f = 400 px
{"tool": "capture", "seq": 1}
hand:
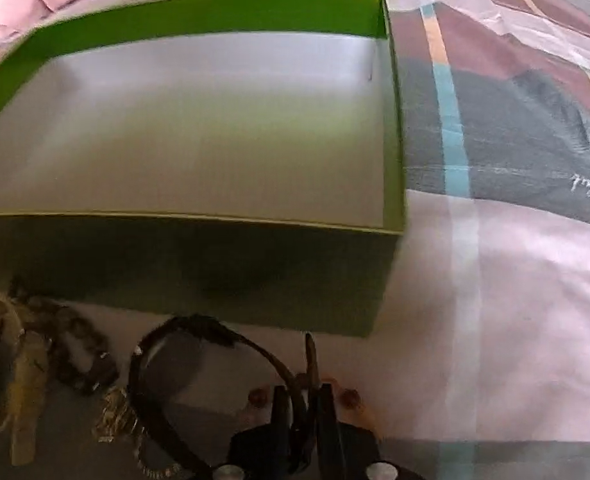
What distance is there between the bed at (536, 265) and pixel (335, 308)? approx. 120 mm
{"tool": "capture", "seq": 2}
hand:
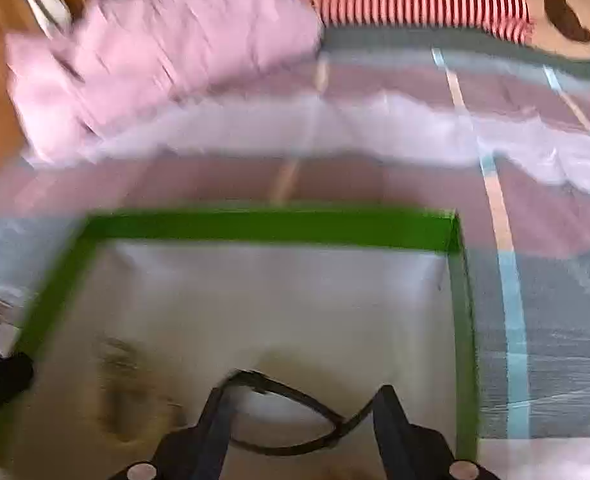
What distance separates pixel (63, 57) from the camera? approx. 560 mm
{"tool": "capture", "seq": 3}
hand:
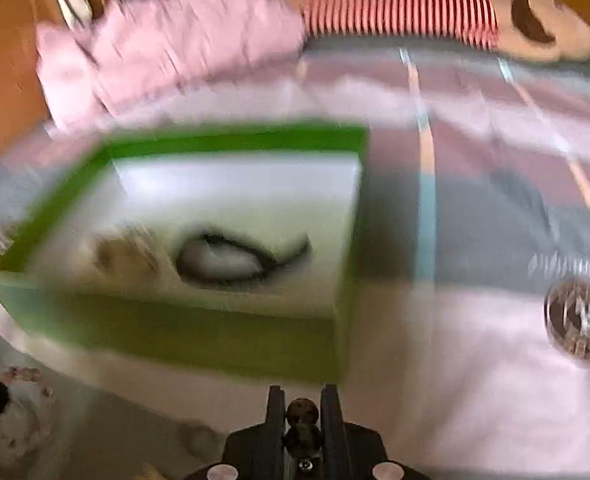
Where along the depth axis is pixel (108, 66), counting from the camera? approx. 636 mm
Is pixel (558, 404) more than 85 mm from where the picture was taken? yes
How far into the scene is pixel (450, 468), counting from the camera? approx. 171 mm
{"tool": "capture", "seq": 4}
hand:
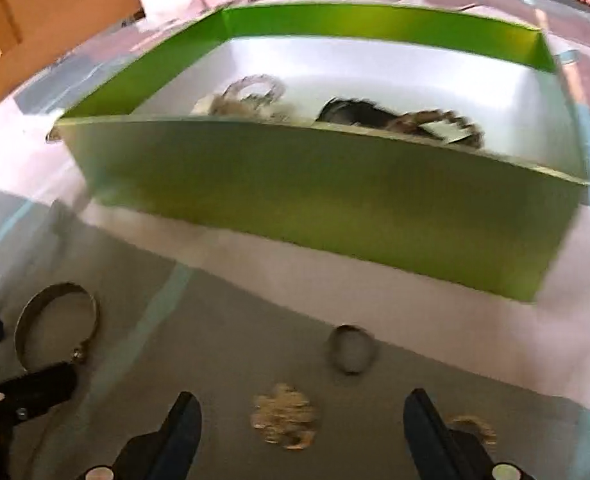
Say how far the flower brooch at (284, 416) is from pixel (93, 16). approx. 763 mm
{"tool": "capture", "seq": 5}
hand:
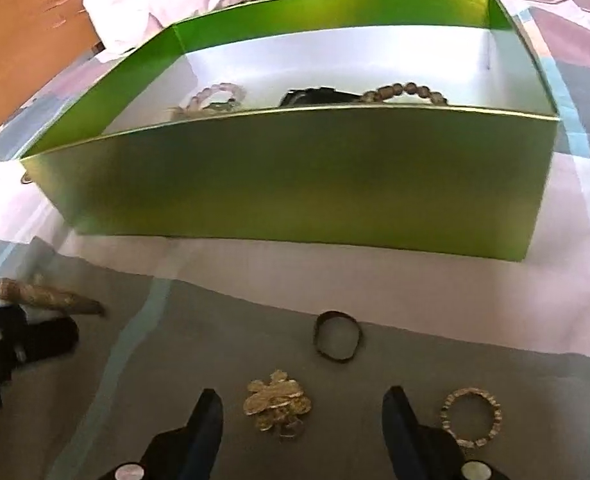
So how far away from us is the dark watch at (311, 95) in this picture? approx. 237 mm
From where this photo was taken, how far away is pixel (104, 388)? approx. 160 mm
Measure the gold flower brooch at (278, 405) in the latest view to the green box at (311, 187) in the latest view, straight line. approx. 84 mm
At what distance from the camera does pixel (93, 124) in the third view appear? approx. 642 mm
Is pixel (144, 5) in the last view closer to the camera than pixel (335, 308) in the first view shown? no
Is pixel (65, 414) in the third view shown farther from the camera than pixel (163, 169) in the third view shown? no
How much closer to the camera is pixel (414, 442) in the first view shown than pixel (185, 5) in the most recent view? 438 mm
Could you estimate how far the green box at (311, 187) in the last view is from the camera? approx. 158 mm
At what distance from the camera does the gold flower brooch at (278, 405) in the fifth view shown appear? approx. 126 mm
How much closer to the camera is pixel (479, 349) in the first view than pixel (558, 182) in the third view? 203 mm
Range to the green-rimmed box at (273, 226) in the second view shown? approx. 260 mm
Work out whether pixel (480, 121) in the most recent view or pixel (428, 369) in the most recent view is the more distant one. pixel (428, 369) in the most recent view
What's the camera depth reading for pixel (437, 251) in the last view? approx. 164 mm
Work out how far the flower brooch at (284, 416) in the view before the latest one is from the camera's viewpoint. approx. 133 mm
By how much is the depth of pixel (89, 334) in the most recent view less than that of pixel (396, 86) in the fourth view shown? 120 mm
